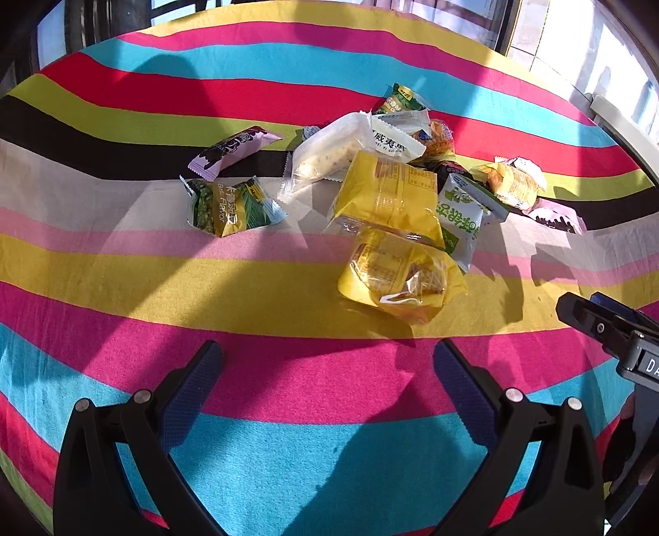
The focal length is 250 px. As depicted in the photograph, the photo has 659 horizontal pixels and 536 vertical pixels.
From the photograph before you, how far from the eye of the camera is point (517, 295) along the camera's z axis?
150mm

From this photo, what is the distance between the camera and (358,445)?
0.094m

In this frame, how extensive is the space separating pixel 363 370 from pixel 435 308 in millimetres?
45

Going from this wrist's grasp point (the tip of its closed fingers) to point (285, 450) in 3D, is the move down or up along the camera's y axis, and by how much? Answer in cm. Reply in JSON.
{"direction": "down", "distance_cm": 4.3}

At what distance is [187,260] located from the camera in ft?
0.456

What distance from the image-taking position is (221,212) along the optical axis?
142mm

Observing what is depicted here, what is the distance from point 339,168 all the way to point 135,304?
0.165m

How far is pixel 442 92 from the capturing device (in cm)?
24.5

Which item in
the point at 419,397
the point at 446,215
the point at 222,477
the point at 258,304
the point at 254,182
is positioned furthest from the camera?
the point at 254,182

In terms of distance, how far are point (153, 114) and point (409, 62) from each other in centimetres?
31.3

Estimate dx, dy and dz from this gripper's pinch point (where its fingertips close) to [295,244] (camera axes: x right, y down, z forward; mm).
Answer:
(-20, -51, 23)

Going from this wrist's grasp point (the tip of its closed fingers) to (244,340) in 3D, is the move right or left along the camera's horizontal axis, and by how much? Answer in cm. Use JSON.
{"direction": "left", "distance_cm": 4.1}

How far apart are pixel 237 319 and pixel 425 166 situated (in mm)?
219

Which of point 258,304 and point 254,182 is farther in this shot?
point 254,182

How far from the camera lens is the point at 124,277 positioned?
0.415 ft

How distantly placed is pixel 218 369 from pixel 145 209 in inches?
5.85

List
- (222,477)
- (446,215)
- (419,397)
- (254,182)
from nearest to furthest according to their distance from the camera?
(222,477) → (419,397) → (446,215) → (254,182)

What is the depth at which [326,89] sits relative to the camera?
23.8 centimetres

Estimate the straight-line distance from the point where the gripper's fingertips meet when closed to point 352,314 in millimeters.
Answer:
18

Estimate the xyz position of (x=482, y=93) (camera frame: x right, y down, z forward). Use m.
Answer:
(0.218, -0.250, 0.242)

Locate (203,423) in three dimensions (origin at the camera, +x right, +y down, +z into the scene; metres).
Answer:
(-0.058, 0.070, 0.091)

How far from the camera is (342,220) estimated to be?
0.519ft

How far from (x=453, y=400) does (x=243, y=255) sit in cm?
13.4

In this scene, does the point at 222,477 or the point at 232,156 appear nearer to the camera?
the point at 222,477

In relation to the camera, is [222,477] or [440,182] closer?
[222,477]

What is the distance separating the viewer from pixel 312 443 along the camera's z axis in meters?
0.093

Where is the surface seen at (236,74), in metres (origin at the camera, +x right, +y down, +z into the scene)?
(-0.110, -0.234, 0.219)
